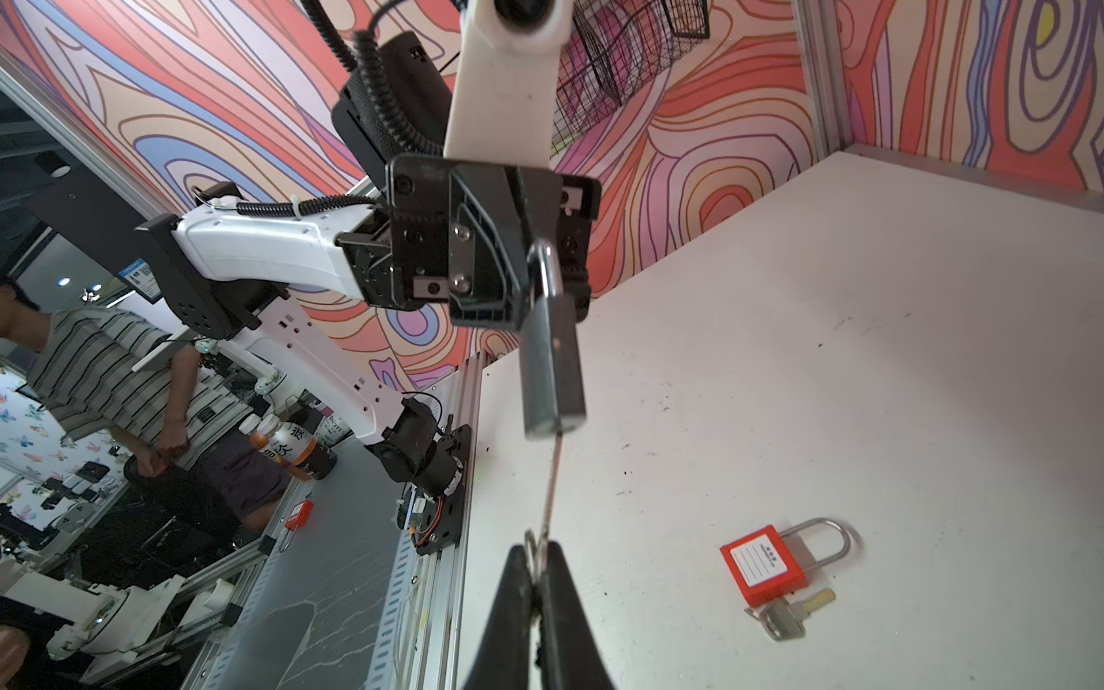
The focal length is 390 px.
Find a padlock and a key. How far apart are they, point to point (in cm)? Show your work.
Padlock: at (768, 573), depth ≈ 28.6 cm
Key: at (784, 614), depth ≈ 28.0 cm
Offset in the image plane ≈ 2.6 cm
Depth offset = 28.6 − 28.0 = 0.6 cm
Straight-line distance = √(offset in the image plane² + depth offset²) = √(2.6² + 0.6²) = 2.7 cm
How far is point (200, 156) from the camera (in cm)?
63.3
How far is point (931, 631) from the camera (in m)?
0.238
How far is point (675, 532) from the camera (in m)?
0.363
